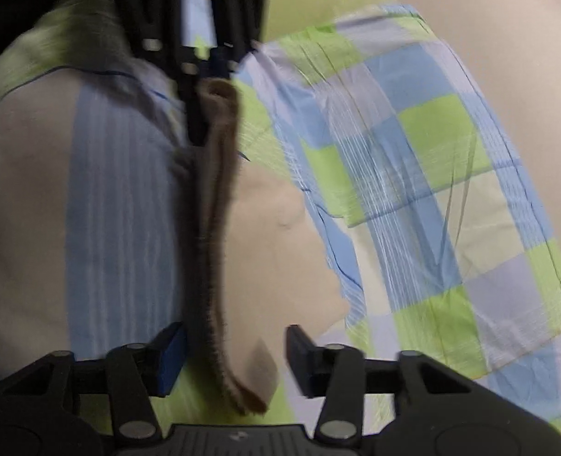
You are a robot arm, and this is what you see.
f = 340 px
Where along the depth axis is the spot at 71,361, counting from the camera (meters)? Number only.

0.071

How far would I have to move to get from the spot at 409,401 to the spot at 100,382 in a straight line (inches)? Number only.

2.9

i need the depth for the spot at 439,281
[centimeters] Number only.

54.4

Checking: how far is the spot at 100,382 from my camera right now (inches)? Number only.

2.8

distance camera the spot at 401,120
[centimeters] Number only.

62.4

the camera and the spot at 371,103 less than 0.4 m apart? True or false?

False

